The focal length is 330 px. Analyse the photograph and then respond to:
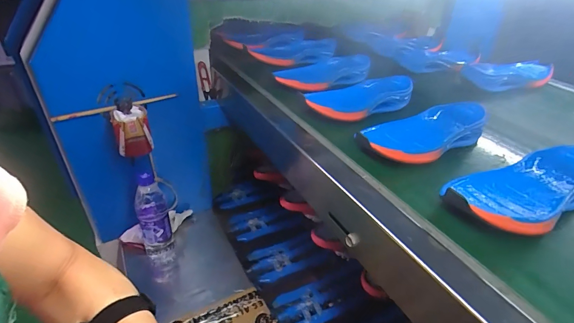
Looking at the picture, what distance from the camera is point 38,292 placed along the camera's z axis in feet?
1.028

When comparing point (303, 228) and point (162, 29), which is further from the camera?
point (303, 228)

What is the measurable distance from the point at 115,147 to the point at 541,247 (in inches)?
29.01

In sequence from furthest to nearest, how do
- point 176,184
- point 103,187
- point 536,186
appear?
point 176,184 → point 103,187 → point 536,186

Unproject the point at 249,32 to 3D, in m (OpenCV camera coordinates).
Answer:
(-0.094, -0.327, 0.832)

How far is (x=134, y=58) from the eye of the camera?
776 millimetres

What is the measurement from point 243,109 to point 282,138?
14.9 centimetres

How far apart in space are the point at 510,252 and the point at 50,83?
1020 mm

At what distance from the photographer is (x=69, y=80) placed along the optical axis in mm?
842

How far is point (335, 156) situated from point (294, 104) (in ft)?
0.575

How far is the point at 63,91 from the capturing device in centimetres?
85.1

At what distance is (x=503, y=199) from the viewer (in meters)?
0.364

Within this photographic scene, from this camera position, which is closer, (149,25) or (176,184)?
(149,25)

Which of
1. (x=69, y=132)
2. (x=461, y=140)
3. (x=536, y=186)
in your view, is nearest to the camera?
(x=536, y=186)

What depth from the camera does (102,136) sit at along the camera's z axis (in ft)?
2.221

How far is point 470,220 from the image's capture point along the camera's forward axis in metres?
0.354

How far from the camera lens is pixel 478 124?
49.2 cm

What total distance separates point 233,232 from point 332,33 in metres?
0.586

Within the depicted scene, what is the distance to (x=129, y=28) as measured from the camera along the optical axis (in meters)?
0.726

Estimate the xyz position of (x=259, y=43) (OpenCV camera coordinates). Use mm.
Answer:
(-74, -313, 865)

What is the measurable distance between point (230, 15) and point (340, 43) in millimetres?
288

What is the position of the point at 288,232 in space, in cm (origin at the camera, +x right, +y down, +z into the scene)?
(0.4, 18.8, 87.0)

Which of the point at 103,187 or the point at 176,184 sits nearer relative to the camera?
the point at 103,187
